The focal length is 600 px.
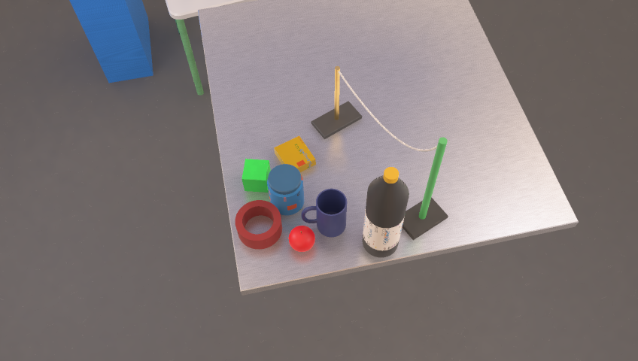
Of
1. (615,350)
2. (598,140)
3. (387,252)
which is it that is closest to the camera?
(387,252)

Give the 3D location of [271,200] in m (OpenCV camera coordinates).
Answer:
(-0.115, 0.049, 1.465)

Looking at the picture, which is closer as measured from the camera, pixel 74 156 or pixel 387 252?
pixel 387 252

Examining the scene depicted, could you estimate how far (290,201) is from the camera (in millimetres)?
1438

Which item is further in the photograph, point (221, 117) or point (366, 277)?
point (366, 277)

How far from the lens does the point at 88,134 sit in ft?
8.12

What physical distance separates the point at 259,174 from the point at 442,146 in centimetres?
49.4

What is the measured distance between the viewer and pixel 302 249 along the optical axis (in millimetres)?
1414

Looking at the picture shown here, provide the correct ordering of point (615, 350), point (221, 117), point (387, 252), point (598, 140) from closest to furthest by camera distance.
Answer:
point (387, 252), point (221, 117), point (615, 350), point (598, 140)

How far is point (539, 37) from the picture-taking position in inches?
107.07

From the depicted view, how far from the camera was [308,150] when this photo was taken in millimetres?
1571

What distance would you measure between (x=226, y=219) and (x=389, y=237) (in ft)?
3.42

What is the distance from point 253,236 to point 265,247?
51 mm

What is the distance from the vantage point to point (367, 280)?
6.959ft

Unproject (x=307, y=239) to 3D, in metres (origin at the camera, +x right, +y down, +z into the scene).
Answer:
(-0.027, 0.139, 1.408)

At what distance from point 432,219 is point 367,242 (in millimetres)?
183

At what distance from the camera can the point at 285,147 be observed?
5.176ft

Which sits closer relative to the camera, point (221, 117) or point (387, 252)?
point (387, 252)

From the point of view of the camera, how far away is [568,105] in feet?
8.25

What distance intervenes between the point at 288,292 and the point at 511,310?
0.77m

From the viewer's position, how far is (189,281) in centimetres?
213.1

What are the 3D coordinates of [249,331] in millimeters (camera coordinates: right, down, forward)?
(-236, 512, 2033)

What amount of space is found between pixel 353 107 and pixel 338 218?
39.9 cm
